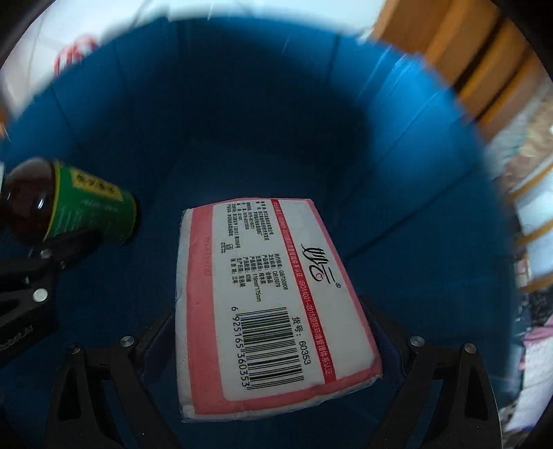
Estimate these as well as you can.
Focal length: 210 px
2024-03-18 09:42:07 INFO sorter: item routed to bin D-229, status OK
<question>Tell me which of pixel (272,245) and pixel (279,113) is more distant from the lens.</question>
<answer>Pixel (279,113).</answer>
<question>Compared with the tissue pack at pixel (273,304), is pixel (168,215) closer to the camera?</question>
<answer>No.</answer>
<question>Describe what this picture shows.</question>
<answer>A black gripper is at a white and pink wrapped pack with a barcode, inside a blue bin that also has a dark bottle with a green and yellow label at the left.</answer>
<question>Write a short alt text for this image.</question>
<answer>A wrapped pack with a barcode between black gripper fingers above a blue bin.</answer>
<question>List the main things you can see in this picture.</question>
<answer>White and pink plastic-wrapped pack, dark bottle with green label, blue bin, black gripper</answer>
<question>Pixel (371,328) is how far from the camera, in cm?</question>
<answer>About 8.7 cm.</answer>
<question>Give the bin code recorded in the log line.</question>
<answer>The bin code is D-229.</answer>
